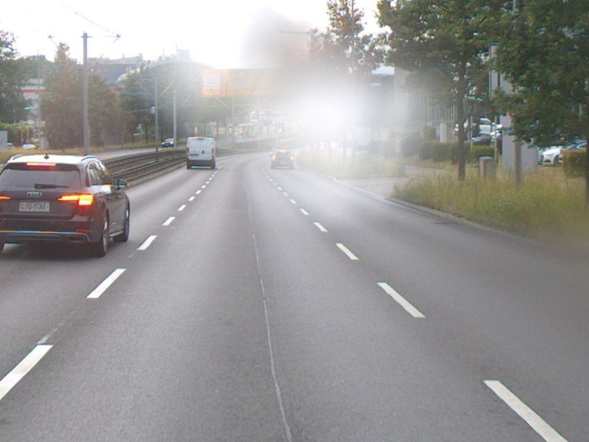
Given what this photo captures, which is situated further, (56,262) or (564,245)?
(564,245)

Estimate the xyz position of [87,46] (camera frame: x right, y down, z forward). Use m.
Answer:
(-11.04, -8.86, 59.78)

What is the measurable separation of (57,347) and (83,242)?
20.1 feet

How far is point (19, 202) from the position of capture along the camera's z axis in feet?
48.5

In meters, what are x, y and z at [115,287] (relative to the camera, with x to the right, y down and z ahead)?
(-2.05, 0.72, 12.95)

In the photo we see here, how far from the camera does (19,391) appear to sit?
287 inches

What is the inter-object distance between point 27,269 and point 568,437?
31.9 ft

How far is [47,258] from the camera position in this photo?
595 inches

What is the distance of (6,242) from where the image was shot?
48.9 feet

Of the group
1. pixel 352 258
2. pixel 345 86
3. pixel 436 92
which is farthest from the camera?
pixel 345 86

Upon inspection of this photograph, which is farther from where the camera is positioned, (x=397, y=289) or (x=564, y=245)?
(x=564, y=245)

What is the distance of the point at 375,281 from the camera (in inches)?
555

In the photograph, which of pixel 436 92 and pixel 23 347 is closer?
pixel 23 347

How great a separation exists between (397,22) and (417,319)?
2175cm

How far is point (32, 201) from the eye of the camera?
1487 centimetres

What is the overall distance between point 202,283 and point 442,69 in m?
21.7

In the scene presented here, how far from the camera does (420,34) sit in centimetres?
3252

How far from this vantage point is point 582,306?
38.3 ft

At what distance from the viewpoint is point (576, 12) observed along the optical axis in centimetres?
2004

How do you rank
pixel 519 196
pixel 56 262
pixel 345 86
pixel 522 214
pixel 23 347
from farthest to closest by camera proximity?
pixel 345 86
pixel 519 196
pixel 522 214
pixel 56 262
pixel 23 347

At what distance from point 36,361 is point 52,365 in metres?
0.31

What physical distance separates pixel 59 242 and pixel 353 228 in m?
9.64

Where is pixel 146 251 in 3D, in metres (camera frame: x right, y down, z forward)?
(-2.32, 0.45, 17.67)
